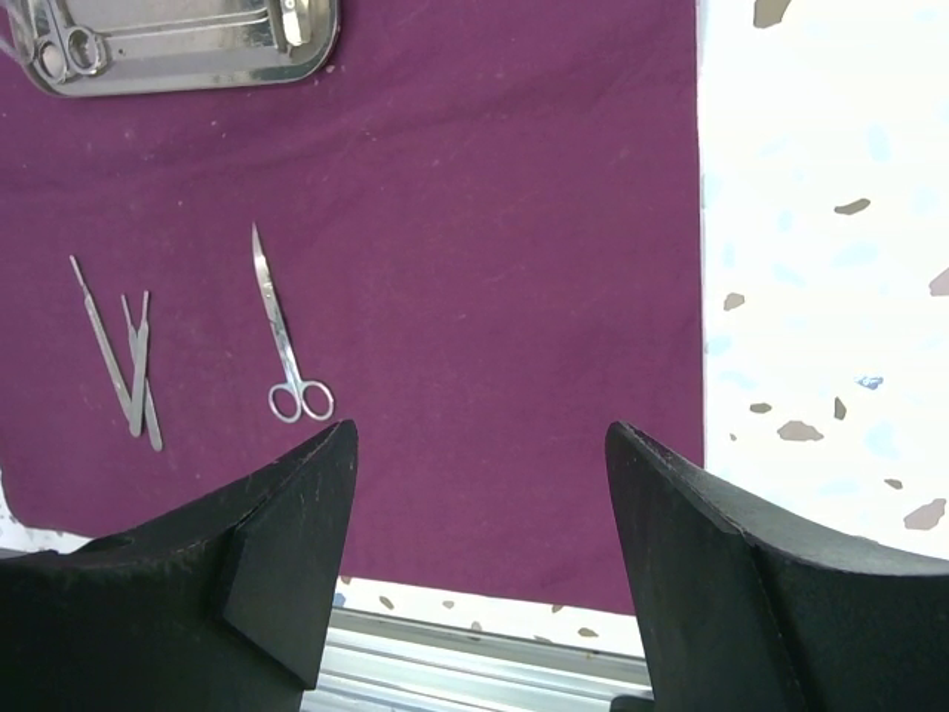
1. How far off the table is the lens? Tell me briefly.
It's 0.307 m up.
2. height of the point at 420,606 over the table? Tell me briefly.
Its height is 0.000 m.
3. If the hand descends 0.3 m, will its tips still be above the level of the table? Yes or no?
no
